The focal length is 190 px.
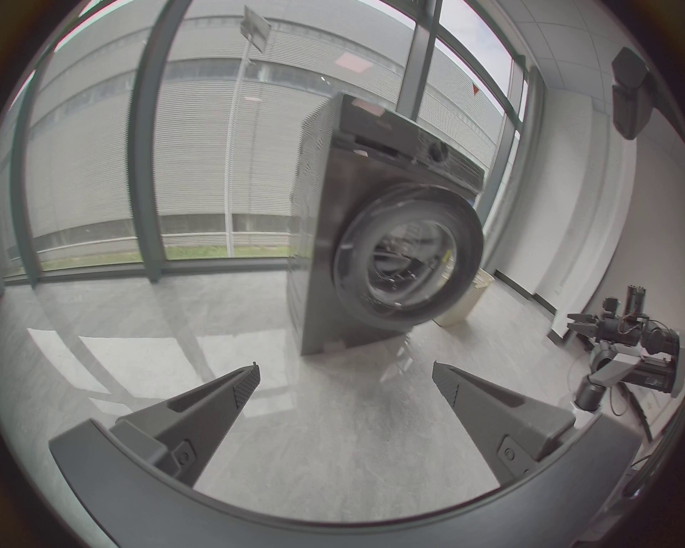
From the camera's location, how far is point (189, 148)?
667mm

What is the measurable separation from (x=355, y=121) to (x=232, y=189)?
2.906 feet

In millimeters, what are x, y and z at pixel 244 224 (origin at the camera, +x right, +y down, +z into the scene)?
(-596, -292, 1035)

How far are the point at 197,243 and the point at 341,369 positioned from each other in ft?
3.58

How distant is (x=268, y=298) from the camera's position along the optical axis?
953mm

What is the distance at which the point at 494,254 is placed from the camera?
1954 millimetres

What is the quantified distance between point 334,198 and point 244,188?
0.81 m

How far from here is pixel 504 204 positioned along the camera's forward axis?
162.9 centimetres

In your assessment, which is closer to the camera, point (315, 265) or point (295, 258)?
point (315, 265)

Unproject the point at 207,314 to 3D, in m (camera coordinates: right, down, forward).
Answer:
(-0.642, 0.198, 0.753)

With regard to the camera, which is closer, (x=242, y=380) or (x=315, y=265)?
(x=242, y=380)

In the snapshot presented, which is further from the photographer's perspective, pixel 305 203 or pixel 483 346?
pixel 483 346

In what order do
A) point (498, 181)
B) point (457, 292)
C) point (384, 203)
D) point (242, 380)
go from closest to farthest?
point (242, 380) < point (384, 203) < point (457, 292) < point (498, 181)

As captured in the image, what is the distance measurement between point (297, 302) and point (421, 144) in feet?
2.07

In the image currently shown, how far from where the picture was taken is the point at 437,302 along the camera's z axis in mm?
602

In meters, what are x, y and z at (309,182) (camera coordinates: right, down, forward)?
(-0.086, -0.241, 0.459)

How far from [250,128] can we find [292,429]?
1312 mm

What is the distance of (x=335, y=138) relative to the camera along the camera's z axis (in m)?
0.32

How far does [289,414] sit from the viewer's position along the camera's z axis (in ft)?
1.63

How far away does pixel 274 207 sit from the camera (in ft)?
3.44

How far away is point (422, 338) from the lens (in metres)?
0.92

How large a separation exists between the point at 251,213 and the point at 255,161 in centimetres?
30.2

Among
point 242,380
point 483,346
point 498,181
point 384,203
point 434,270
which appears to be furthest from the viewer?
point 498,181
